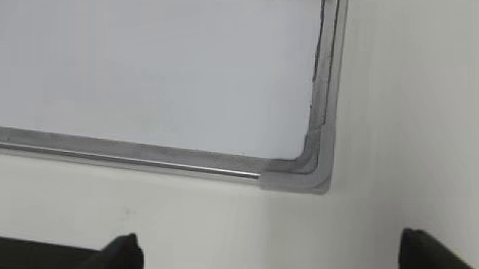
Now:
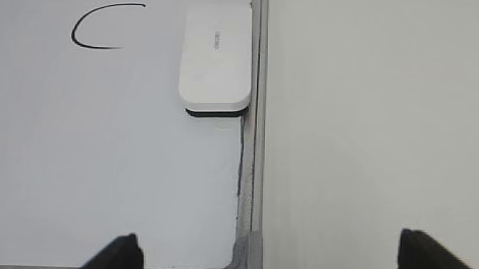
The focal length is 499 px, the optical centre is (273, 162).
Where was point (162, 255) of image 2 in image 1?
[233, 140]
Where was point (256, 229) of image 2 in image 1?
[329, 121]
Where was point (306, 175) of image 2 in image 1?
[389, 61]
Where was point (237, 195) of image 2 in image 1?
[313, 80]
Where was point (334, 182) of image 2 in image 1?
[421, 71]
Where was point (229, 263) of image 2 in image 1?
[300, 154]
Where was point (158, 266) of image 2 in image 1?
[228, 151]
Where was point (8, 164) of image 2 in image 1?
[79, 28]
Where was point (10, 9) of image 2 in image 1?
out of view
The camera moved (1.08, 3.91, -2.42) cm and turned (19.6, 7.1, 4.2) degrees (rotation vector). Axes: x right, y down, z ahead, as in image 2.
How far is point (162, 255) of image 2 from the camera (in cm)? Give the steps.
Match in image 1: (233, 140)
Lens distortion: small
Without the rotation = (233, 140) rotated by (-19.6, -7.1, -4.2) degrees = (171, 322)
Shift in y = 322 - 255 = 67 px
Pixels from centre = 322 - 162 = 160 px
Depth = (focal length * move down - pixels from centre * move ahead) / shift = (499 * 3.91 - 160 * (-2.42)) / 67 = (1951.09 - (-387.2)) / 67 = 2338.29 / 67 = 34.9 cm
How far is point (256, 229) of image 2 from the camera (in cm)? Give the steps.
Match in image 1: (329, 121)
Lens distortion: small
Without the rotation = (329, 121) rotated by (-19.6, -7.1, -4.2) degrees = (270, 293)
Shift in y = 293 - 229 = 64 px
Pixels from centre = 293 - 162 = 131 px
Depth = (focal length * move down - pixels from centre * move ahead) / shift = (499 * 3.91 - 131 * (-2.42)) / 64 = (1951.09 - (-317.02)) / 64 = 2268.11 / 64 = 35.4 cm
